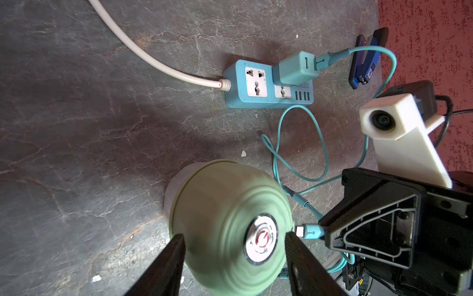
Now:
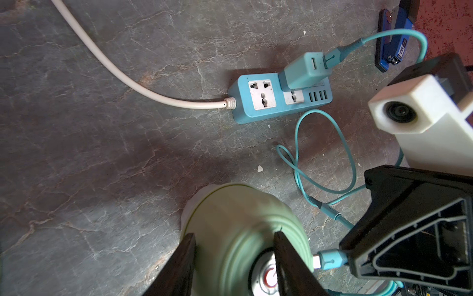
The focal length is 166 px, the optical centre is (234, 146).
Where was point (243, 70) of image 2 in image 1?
[239, 56]
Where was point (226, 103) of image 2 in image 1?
[221, 83]
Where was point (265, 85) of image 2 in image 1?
[260, 74]
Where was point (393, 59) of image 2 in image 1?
[363, 79]
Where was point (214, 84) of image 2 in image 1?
[211, 64]
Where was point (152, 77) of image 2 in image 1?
[148, 40]
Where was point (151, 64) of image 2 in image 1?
[148, 26]
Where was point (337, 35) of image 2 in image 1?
[322, 47]
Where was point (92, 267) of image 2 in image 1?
[58, 229]
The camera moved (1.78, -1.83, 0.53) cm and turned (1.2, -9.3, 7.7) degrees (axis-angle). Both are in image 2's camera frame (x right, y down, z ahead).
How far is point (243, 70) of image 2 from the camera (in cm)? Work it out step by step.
In image 1: (239, 56)
Lens distortion: small, but non-square pixels can throw off triangulation
Estimated depth ≈ 23.4 cm
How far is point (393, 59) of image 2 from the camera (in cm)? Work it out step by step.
In image 1: (363, 79)
Lens distortion: small, but non-square pixels can throw off triangulation
Estimated depth ≈ 35.3 cm
